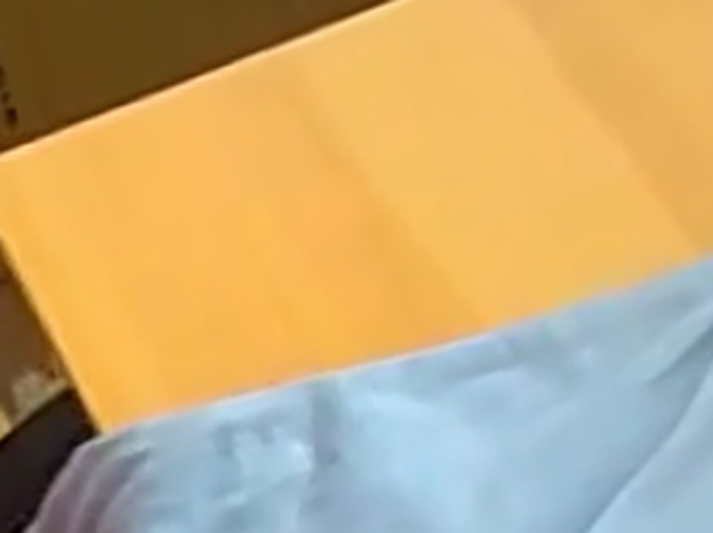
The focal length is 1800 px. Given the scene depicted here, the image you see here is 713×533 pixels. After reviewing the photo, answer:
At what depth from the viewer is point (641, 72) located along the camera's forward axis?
0.395m

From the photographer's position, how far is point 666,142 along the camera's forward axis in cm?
39.9

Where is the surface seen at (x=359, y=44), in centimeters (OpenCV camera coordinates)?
(0.1, -4.7, 38.2)

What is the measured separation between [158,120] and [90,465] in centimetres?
8.2

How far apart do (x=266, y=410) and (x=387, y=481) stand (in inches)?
1.00

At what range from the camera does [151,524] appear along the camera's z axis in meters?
0.320

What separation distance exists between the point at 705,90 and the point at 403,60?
0.228 feet

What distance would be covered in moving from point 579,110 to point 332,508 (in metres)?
0.117

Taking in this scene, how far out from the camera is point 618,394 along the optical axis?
33.3 centimetres

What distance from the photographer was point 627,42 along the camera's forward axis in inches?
15.52

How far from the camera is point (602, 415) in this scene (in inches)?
13.02

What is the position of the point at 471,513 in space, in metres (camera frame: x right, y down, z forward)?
(0.021, 0.044, 0.319)

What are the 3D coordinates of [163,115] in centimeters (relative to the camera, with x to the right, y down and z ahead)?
(-3.9, -3.1, 37.5)

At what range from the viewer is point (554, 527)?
1.038 ft

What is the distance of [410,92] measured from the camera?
384 mm

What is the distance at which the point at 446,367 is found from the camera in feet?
1.103
